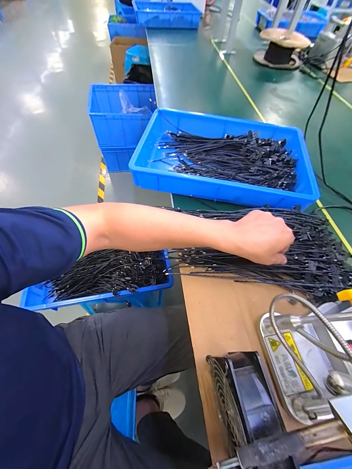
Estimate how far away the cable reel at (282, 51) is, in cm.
112.9
